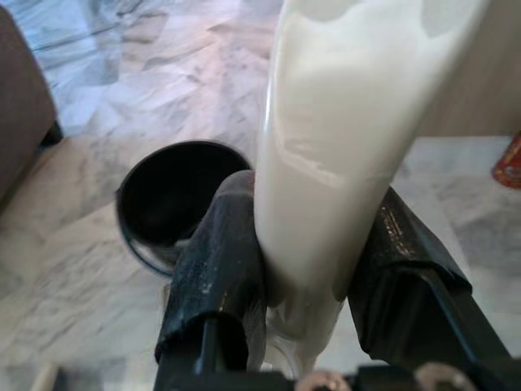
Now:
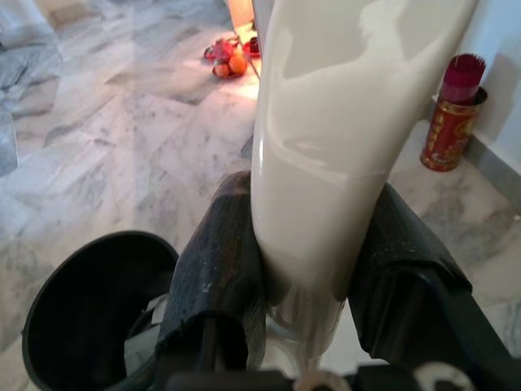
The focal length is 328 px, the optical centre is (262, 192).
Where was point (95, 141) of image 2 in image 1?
[187, 76]
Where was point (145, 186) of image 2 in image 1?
[222, 124]
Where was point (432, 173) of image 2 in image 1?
[500, 186]
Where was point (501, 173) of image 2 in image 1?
out of view
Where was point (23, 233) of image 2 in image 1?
[111, 134]
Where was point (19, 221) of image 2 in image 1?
[110, 124]
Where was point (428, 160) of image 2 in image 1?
[500, 173]
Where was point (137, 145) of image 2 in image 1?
[224, 89]
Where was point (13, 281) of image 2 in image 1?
[97, 169]
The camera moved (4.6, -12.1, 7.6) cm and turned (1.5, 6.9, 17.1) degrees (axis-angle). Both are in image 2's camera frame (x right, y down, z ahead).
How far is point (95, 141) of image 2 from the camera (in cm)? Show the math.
In image 1: (187, 76)
Lens distortion: small
Corrected for the turn = (187, 76) rotated by (-1.5, -6.9, -17.1) degrees = (114, 115)
Disparity in y = 115 − 141 = -26 px
Pixels from centre = 115 − 192 = -77 px
Depth = (focal length × move down − pixels from centre × move ahead) ÷ disparity = (328 × (-12.1) − (-77) × 7.6) ÷ (-26) = (-3968.8 − (-585.2)) ÷ (-26) = -3383.6 ÷ (-26) = 130.1 cm
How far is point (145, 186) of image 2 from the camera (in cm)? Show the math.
In image 1: (222, 124)
Lens distortion: small
Corrected for the turn = (222, 124) rotated by (-1.5, -6.9, -17.1) degrees = (164, 152)
Disparity in y = 152 − 186 = -34 px
Pixels from centre = 152 − 192 = -40 px
Depth = (focal length × move down − pixels from centre × move ahead) ÷ disparity = (328 × (-12.1) − (-40) × 7.6) ÷ (-34) = (-3968.8 − (-304)) ÷ (-34) = -3664.8 ÷ (-34) = 107.8 cm
